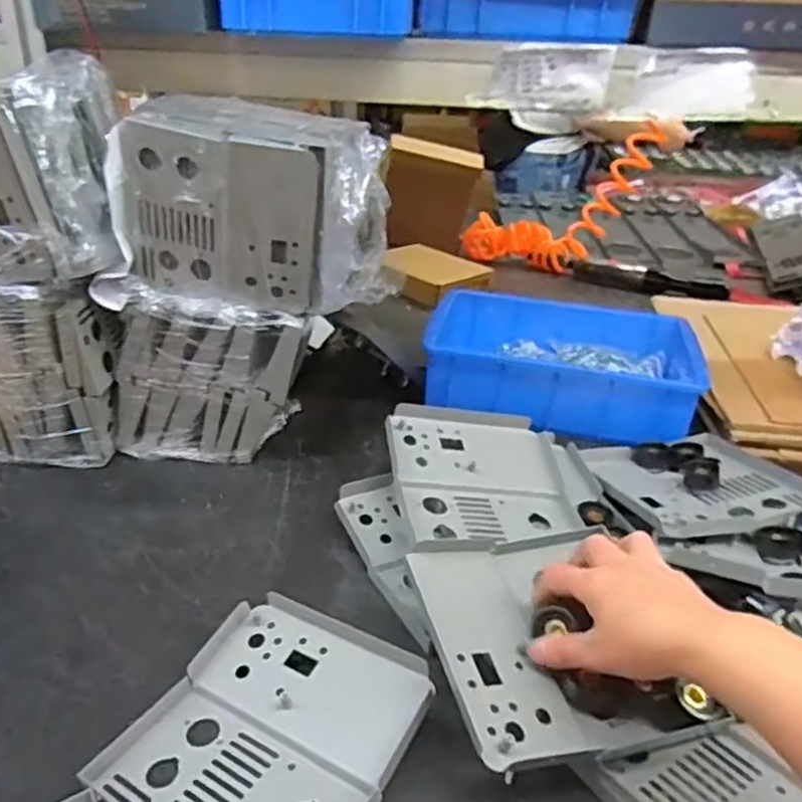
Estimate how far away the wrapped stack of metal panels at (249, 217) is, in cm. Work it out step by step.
Edge pixels: (103, 171), (386, 223)
Real size ~ 27.1 cm
Size in pixels = sqrt((386 - 103)**2 + (223 - 171)**2) = 288 px
Focal length ~ 710 px
Depth = focal length * real size / size in pixels = 710 * 27.1 / 288 = 66.8 cm
